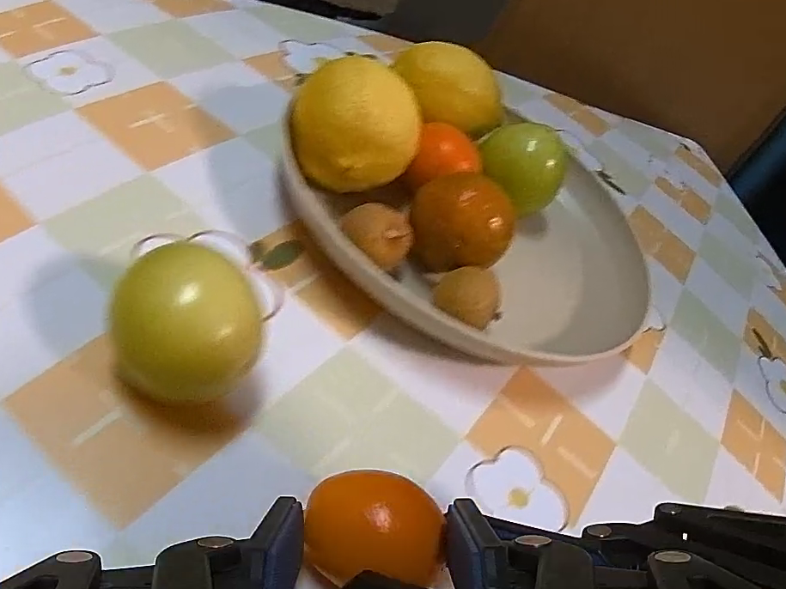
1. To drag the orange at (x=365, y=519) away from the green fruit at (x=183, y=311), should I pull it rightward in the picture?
Yes.
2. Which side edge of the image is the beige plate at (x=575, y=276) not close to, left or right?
Left.
